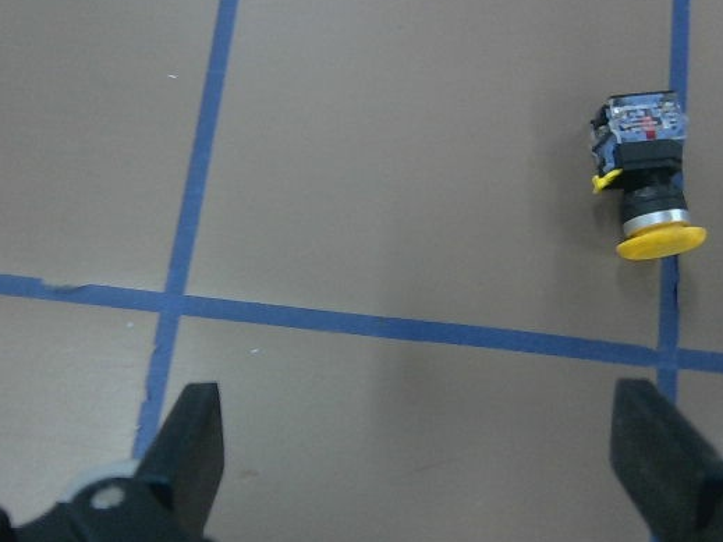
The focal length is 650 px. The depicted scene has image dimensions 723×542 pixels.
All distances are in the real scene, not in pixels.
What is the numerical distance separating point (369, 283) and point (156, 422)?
118mm

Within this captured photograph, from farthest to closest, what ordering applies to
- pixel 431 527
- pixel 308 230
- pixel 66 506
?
pixel 308 230 > pixel 431 527 > pixel 66 506

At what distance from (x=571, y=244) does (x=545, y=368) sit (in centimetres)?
6.3

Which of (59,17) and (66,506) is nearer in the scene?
(66,506)

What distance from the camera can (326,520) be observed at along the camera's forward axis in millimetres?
297

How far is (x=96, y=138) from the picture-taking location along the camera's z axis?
1.068 ft

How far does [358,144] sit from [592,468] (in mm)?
191

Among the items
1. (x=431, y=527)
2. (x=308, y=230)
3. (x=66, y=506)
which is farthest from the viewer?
(x=308, y=230)

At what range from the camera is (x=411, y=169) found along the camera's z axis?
1.068ft

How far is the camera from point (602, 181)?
0.308 metres

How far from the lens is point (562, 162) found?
32.9 centimetres

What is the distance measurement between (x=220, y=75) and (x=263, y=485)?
202 mm

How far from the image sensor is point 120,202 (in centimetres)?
32.0

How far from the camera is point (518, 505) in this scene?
29.9 centimetres

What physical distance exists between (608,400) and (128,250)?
0.786ft

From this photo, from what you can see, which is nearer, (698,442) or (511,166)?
(698,442)

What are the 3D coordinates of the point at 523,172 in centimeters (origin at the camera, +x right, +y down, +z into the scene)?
(8.2, -5.0, 32.7)

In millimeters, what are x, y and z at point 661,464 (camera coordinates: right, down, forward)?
(55, 35, 120)

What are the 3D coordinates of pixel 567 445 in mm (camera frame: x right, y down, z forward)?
(96, 81, 304)

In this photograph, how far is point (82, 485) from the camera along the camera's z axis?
0.299 m

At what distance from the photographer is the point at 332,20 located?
1.110 feet

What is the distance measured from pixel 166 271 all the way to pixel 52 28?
0.473 ft
